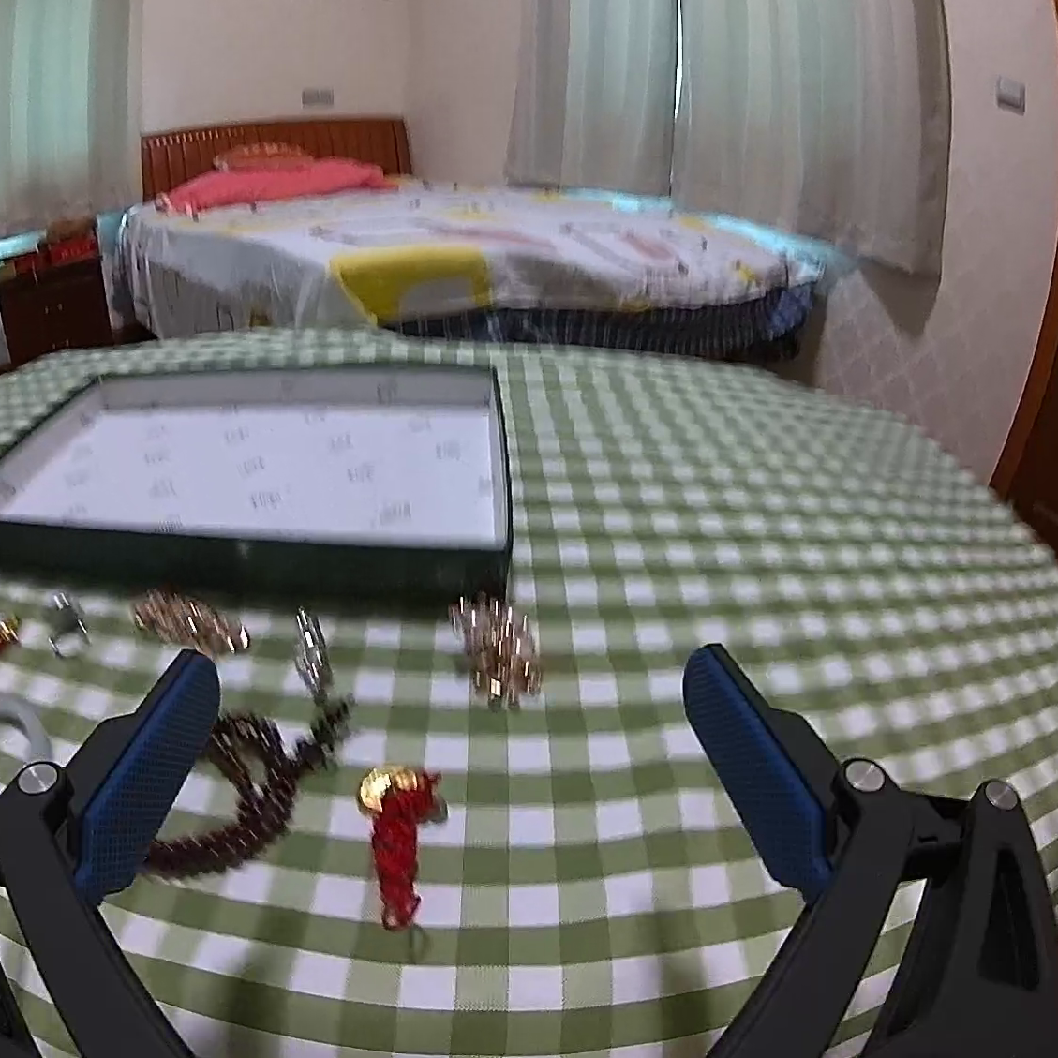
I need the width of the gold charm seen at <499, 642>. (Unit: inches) roughly 1.0in
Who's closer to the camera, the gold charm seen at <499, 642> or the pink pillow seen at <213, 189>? The gold charm.
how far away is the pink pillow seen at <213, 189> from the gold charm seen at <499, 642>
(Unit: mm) approx 2233mm
